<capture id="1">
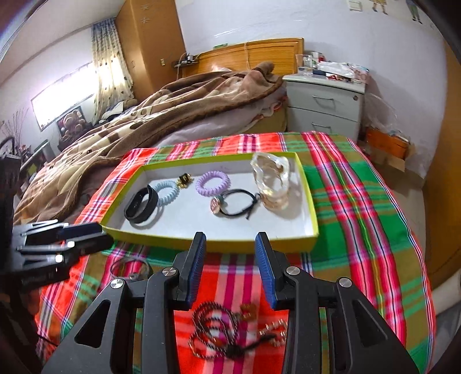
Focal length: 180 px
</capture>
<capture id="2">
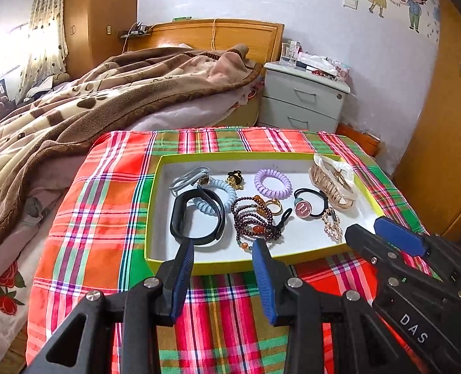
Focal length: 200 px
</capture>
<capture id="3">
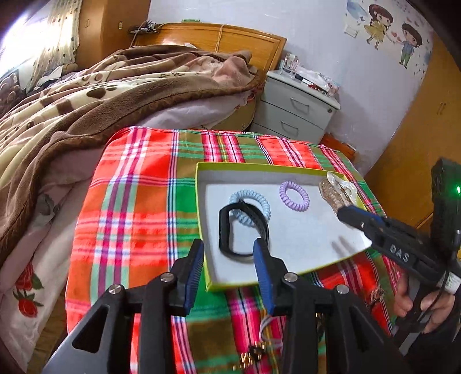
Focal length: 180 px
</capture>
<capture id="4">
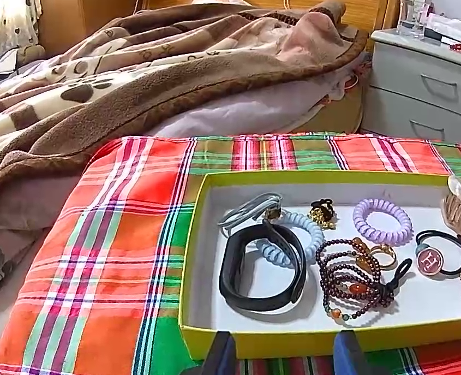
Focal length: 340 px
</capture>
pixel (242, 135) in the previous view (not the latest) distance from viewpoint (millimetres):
334
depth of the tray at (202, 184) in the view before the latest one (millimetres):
234
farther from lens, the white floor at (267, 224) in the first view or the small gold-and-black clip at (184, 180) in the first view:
small gold-and-black clip
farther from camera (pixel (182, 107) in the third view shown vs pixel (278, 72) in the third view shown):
pixel (278, 72) in the third view shown
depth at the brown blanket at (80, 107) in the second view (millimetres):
535
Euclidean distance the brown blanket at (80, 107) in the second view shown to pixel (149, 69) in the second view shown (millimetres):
443
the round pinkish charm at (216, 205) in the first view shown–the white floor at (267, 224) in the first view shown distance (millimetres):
68
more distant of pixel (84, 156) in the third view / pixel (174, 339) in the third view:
pixel (84, 156) in the third view
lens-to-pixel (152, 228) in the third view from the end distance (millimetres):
175
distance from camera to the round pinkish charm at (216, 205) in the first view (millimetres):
223
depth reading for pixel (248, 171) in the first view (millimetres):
279
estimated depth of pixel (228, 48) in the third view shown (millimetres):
942
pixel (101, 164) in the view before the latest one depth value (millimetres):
220
